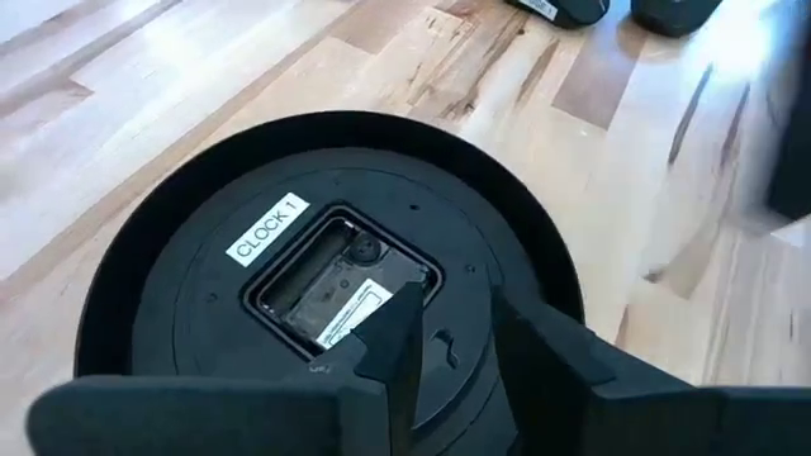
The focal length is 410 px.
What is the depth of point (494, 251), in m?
0.203
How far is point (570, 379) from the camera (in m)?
0.061
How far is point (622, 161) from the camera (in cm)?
28.2
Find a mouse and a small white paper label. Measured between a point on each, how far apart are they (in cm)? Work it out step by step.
Mouse: at (672, 18), depth: about 34.0 cm
Small white paper label: at (246, 248), depth: about 18.6 cm
Difference across the image: about 34.9 cm
Depth difference = 34.0 - 18.6 = 15.4 cm
Distance = sqrt(difference across the image^2 + depth difference^2) = sqrt(34.9^2 + 15.4^2) = 38.1 cm
